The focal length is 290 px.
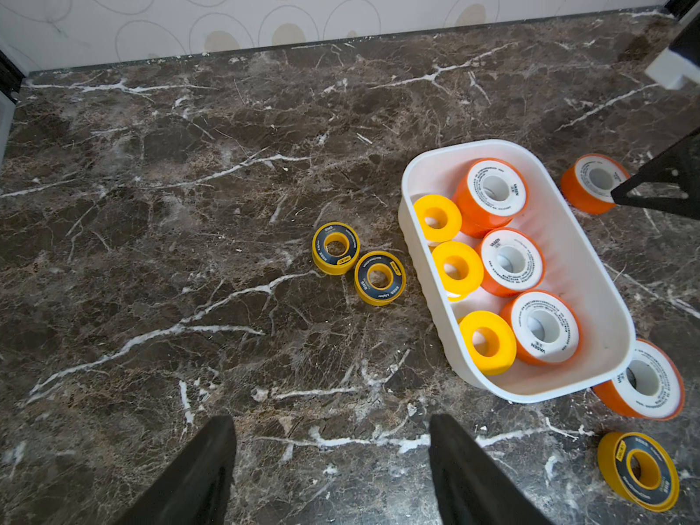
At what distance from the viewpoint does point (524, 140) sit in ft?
1.446

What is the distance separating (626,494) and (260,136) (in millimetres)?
526

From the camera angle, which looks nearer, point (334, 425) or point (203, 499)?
point (203, 499)

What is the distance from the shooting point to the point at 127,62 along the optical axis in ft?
1.456

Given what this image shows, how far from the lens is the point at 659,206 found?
1.002 ft

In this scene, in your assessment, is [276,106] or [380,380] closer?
[380,380]

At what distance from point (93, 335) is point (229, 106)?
12.72 inches

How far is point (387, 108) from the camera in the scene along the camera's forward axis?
1.443 feet

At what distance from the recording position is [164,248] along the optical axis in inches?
12.96

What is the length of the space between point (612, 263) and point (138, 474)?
553mm

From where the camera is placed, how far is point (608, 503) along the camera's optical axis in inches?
11.35

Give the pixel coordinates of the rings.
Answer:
(390, 294)

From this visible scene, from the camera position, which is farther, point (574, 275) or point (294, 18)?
point (294, 18)

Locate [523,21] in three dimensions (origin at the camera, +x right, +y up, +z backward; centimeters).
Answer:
(31.1, 41.1, -55.7)

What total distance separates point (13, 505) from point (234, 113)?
1.485ft

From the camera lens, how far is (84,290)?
303mm

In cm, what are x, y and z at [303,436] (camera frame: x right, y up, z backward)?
(-4.6, -15.6, -27.8)

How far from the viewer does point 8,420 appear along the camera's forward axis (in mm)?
255
